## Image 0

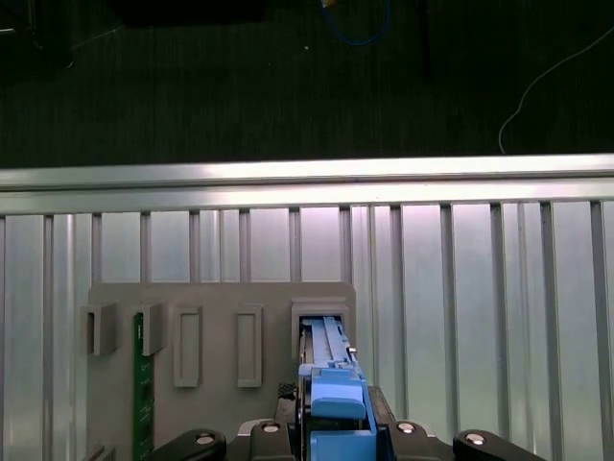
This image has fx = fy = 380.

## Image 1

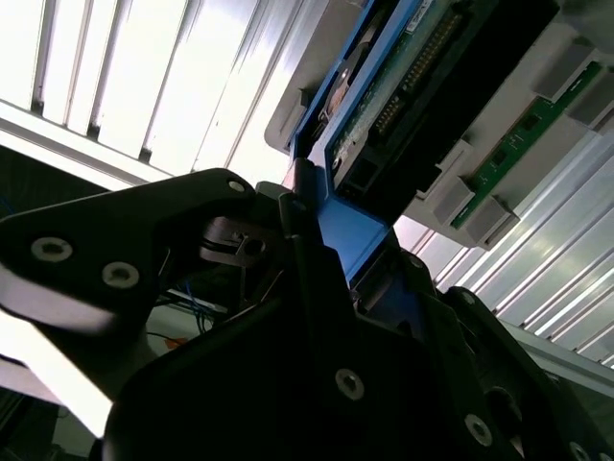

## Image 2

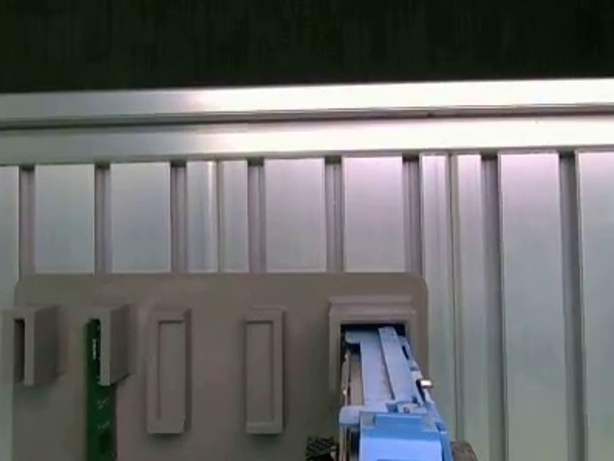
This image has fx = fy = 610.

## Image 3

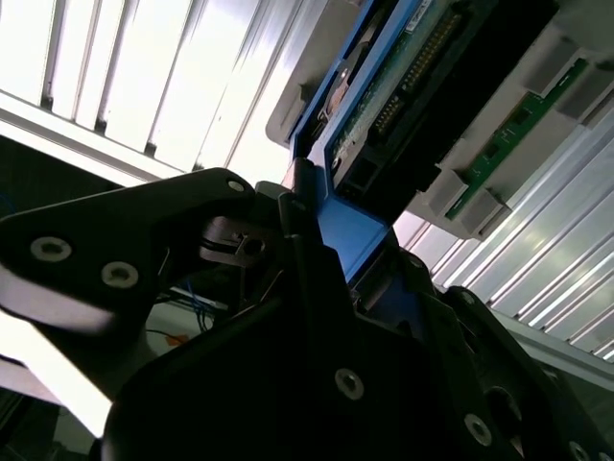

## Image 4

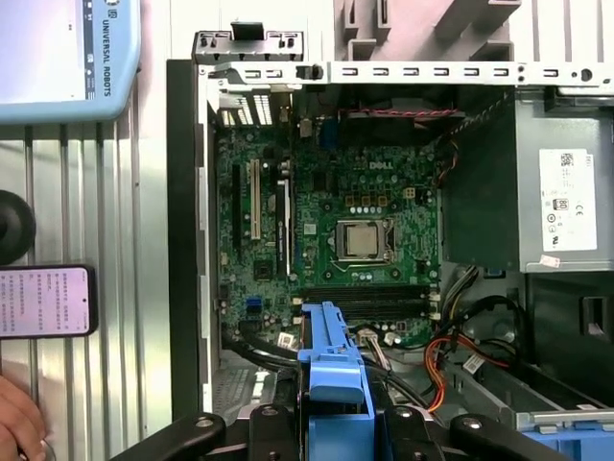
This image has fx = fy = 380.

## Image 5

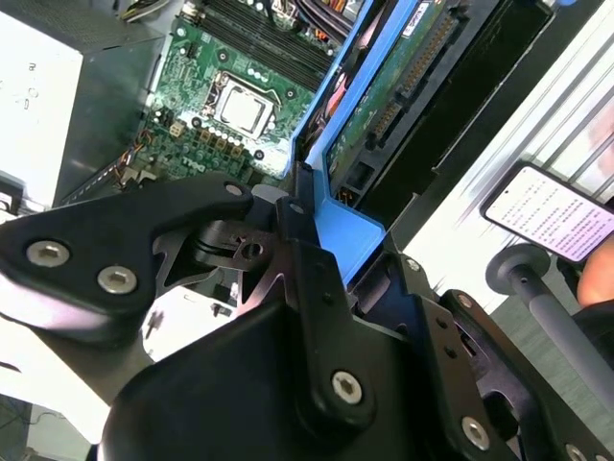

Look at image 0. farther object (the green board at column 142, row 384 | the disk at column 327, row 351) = The green board
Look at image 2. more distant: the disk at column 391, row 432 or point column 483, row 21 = Point column 483, row 21
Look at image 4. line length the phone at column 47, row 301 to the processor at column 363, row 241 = 35.3 centimeters
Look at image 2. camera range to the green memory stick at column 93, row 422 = 29.1 centimeters
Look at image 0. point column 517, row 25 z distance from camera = 114.7 centimeters
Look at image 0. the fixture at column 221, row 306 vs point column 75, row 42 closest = The fixture at column 221, row 306
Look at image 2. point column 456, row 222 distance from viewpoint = 30.7 centimeters
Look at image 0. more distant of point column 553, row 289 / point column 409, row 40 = Point column 409, row 40
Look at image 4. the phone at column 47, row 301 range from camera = 41.1 centimeters
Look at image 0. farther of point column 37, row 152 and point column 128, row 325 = Point column 37, row 152
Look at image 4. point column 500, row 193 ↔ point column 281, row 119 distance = 20.4 centimeters
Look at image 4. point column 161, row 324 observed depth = 43.1 centimeters
